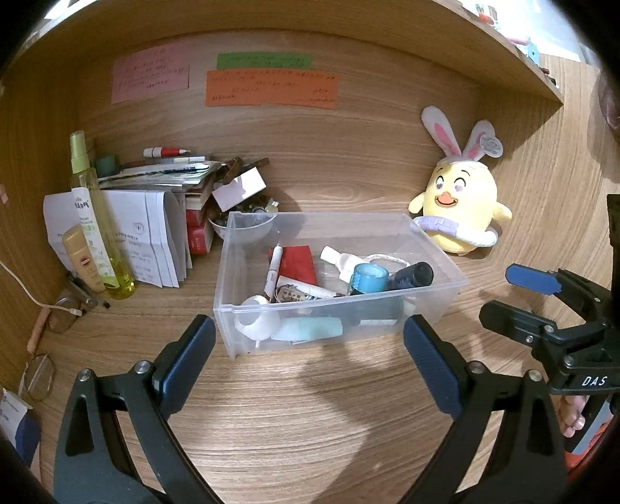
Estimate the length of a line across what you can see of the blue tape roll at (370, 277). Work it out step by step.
True size ≈ 4.1 cm
Opposite edges: (350, 279), (388, 277)
Size in the image = √((388 - 350)² + (279 - 277)²) = 38 px
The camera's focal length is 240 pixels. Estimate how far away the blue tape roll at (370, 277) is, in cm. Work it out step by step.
Depth = focal length · true size / size in the image = 240 · 4.1 / 38 = 25.9 cm
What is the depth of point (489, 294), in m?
0.309
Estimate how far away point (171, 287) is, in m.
0.276
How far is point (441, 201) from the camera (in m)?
0.362
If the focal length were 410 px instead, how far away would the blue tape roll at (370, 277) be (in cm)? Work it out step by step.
Depth = focal length · true size / size in the image = 410 · 4.1 / 38 = 44.2 cm
